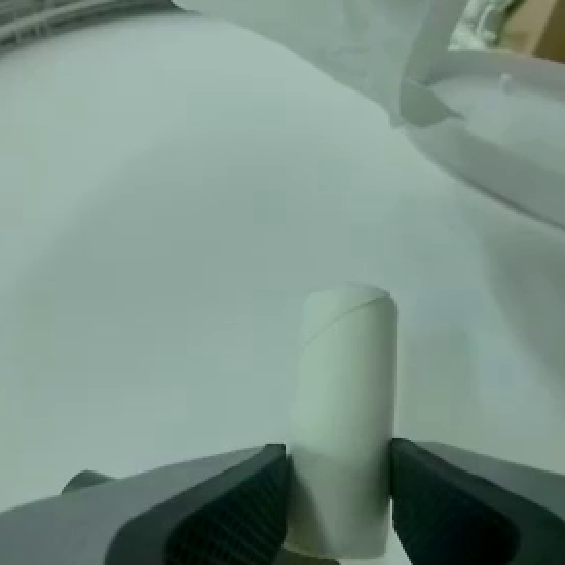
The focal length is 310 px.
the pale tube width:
0.040 metres
